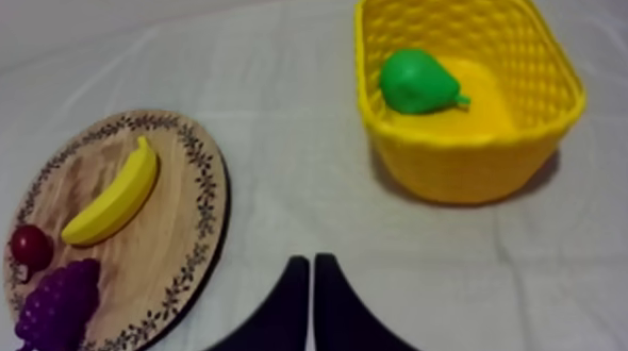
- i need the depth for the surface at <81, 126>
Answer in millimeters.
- Roughly 526mm
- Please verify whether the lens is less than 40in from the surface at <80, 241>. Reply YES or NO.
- YES
